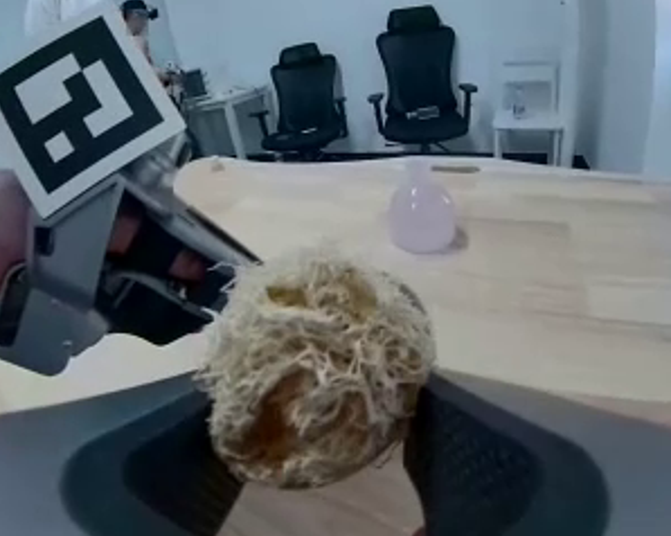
**What's the depth to the spot at <566, 318>? Use centimeters. Roughly is fine.**
26

**Next, the distance between the spot at <158, 474> and the scrubber at <314, 363>. Use centimeters. Roughly is fine.**
4

**Which one is less deep in the scene, the scrubber at <314, 363> or the spot at <226, 46>?**
scrubber at <314, 363>

**Estimate how far from the lens the spot at <624, 100> is. Use centimeters. Roughly is fine.**
113

**If you measured straight from the spot at <566, 318> to the spot at <93, 88> with a ruler, what would you get? Use centimeters. Roughly is fine.**
34

